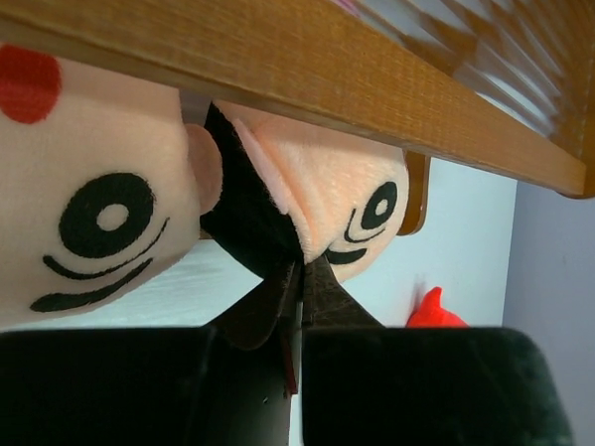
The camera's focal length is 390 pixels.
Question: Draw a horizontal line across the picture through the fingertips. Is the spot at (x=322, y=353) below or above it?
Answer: below

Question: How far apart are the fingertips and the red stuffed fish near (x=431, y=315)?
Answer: 297 mm

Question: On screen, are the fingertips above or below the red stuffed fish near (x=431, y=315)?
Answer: above

